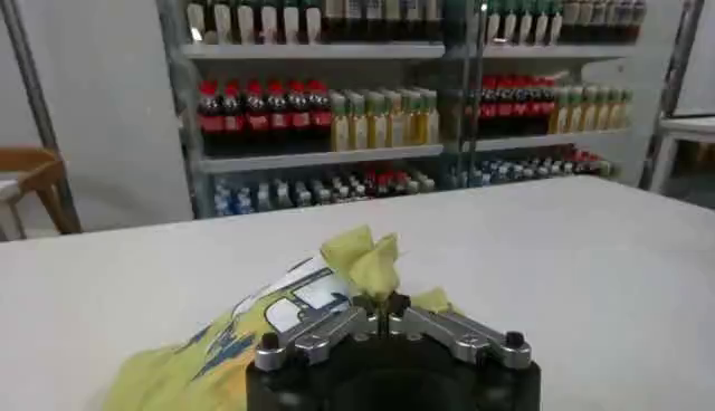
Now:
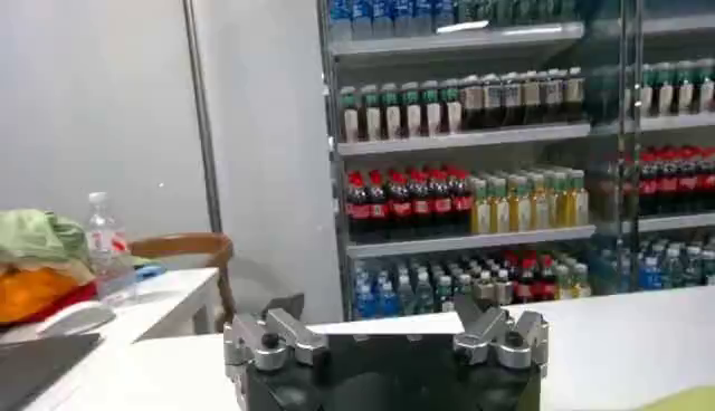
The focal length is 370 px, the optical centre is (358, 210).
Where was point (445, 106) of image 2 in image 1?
[303, 12]
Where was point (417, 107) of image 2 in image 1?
[272, 10]
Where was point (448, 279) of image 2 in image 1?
[308, 195]
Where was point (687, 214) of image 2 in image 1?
[516, 137]
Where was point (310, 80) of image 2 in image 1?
out of view
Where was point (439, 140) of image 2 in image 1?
[298, 49]
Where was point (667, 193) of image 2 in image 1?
[503, 117]
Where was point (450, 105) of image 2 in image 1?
[309, 11]
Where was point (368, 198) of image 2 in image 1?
[220, 109]
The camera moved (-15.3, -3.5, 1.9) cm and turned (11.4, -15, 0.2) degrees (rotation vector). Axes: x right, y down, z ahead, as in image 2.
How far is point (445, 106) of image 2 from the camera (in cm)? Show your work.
In image 1: (303, 12)
Lens distortion: small
Corrected for the turn = (303, 12) rotated by (-11.4, 15, -0.2) degrees = (401, 100)
Disparity in x = 401 − 445 = -44 px
Pixels from centre = 401 − 358 = 43 px
Depth = (focal length × move right − pixels from centre × move ahead) / disparity = (370 × (-15.3) − 43 × 1.9) / (-44) = (-5661 − 81.7) / (-44) = -5742.7 / (-44) = 130.5 cm
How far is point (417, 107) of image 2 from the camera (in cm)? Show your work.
In image 1: (272, 10)
Lens distortion: small
Corrected for the turn = (272, 10) rotated by (-11.4, 15, -0.2) degrees = (373, 101)
Disparity in x = 373 − 417 = -44 px
Pixels from centre = 373 − 358 = 15 px
Depth = (focal length × move right − pixels from centre × move ahead) / disparity = (370 × (-15.3) − 15 × 1.9) / (-44) = (-5661 − 28.5) / (-44) = -5689.5 / (-44) = 129.3 cm
